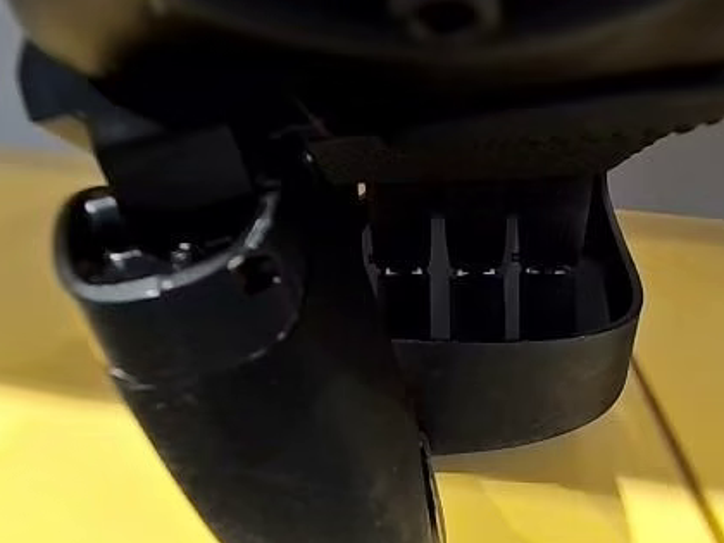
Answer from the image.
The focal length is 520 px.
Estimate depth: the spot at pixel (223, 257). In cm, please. 5.3
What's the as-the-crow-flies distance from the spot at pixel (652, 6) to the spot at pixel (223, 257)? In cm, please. 4.5
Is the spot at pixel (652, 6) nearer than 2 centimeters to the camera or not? No.
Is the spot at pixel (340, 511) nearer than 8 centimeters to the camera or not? Yes.
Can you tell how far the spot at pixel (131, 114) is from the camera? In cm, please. 5.8
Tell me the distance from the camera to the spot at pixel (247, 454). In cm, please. 5.9
